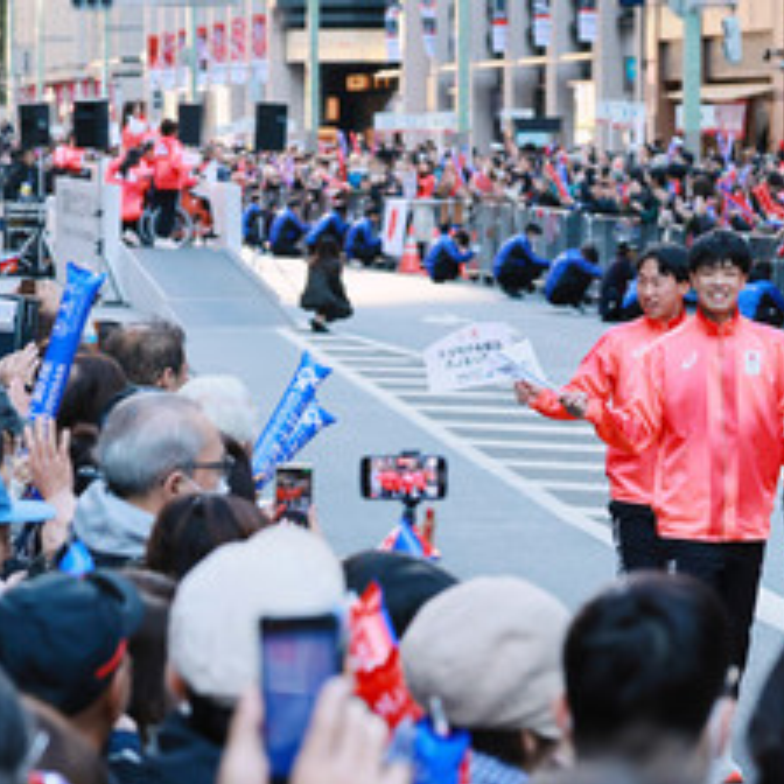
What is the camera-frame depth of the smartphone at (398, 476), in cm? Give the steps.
Edge pixels: (359, 476), (448, 476)
True size parallel to the image plane: about 25.0 cm
Size in the image = 448 - 359 = 89 px
Focal length: about 2870 px
Distance = focal length * true size / size in the image = 2870 * 25.0 / 89 = 806.2 cm
